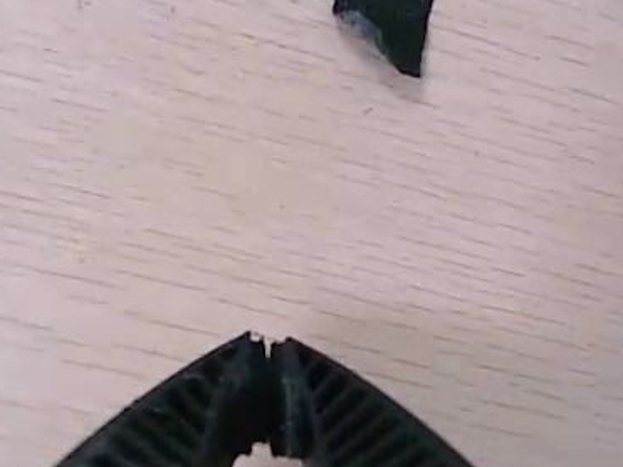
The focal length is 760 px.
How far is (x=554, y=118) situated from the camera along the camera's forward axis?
0.15 meters

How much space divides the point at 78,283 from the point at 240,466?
4.5cm

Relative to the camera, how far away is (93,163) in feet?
0.46

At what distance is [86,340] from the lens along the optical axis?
138 mm

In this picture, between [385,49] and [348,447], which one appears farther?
[385,49]

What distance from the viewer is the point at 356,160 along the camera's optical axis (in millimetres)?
147

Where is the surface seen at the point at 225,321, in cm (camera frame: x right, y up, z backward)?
(-1.6, -1.6, -14.1)

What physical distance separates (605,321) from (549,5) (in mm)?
64

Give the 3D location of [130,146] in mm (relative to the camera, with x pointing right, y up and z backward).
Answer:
(-34, 16, -142)

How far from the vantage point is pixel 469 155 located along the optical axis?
15.0cm

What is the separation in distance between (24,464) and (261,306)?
5.0cm

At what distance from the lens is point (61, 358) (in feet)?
0.45

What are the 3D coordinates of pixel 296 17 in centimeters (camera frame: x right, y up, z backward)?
(-0.3, 4.1, -14.8)

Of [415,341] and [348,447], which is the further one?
[415,341]

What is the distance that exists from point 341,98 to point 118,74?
0.04 metres

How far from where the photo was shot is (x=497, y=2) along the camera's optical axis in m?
0.15

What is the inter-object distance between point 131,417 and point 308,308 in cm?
4.6

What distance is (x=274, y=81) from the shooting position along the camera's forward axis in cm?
14.6

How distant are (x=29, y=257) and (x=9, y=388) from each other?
2.4cm

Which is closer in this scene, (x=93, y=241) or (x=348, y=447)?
(x=348, y=447)

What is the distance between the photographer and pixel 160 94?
0.471 feet
